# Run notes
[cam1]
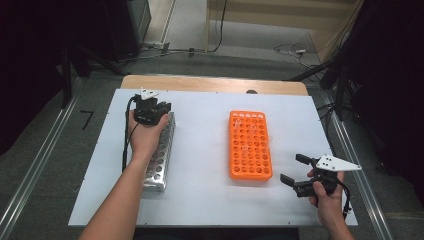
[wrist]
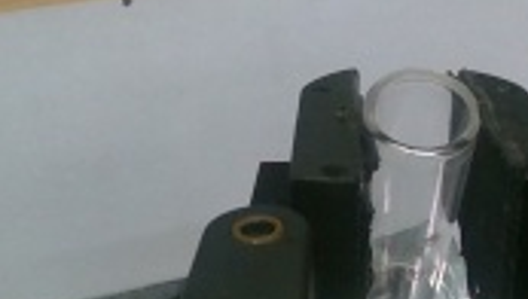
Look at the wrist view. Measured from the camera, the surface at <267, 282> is 67 mm away.
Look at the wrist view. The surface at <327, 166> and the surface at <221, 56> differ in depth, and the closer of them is the surface at <327, 166>.
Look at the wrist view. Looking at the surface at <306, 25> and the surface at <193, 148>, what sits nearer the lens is the surface at <193, 148>.
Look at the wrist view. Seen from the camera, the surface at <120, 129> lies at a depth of 238 mm.
